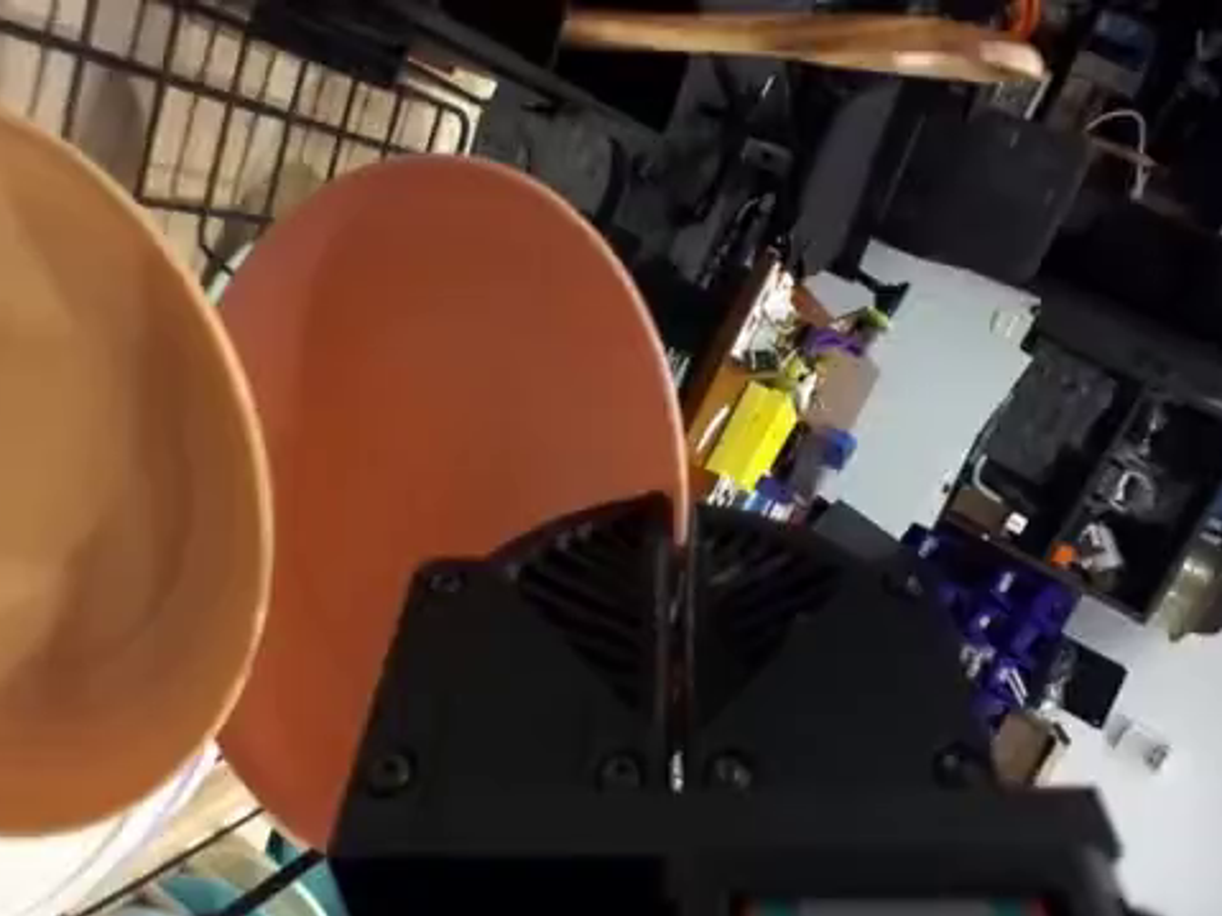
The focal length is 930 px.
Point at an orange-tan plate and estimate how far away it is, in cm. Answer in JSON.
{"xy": [14, 486], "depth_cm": 23.7}
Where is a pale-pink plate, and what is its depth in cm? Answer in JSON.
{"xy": [475, 437], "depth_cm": 21.9}
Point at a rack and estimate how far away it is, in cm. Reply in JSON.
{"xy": [220, 103], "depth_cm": 34.2}
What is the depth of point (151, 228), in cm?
19.3
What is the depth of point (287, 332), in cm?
22.4
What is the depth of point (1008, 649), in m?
4.717
